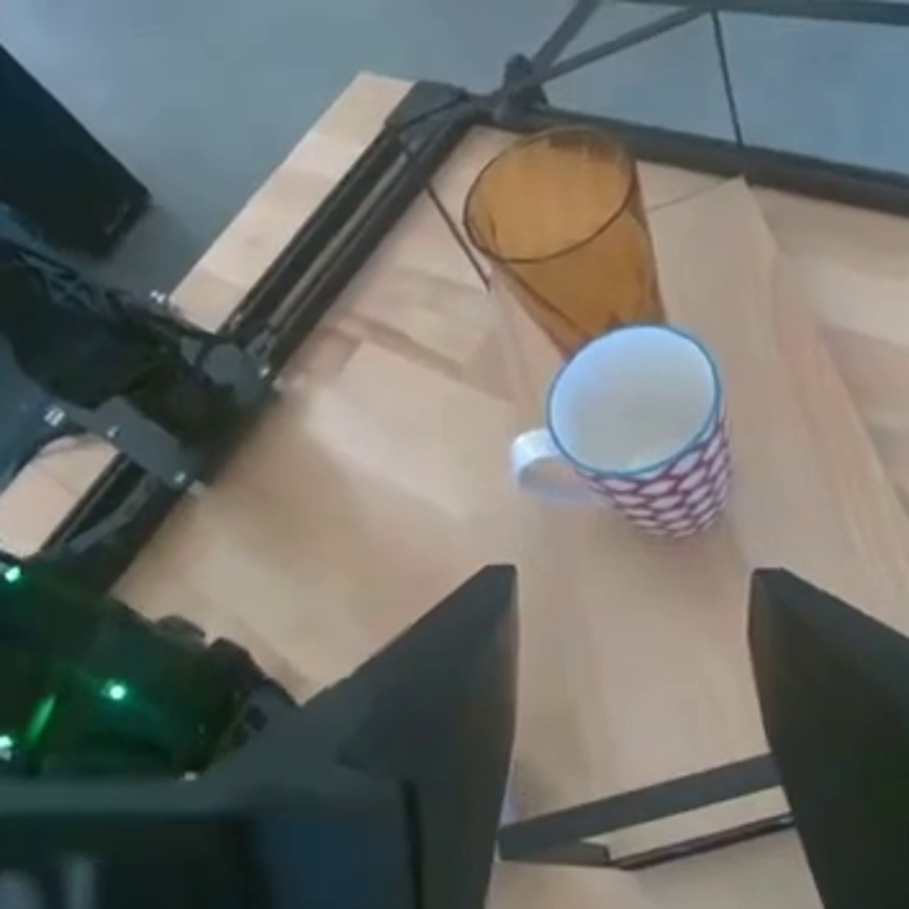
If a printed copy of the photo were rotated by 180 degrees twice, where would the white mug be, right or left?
Right.
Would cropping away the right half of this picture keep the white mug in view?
No.
